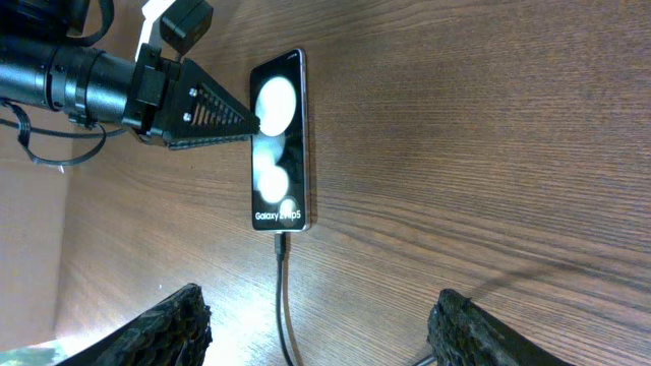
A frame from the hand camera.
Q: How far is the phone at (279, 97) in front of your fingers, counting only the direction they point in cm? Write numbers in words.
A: Twenty-five centimetres.
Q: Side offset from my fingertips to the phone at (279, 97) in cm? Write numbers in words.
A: Four centimetres to the left.
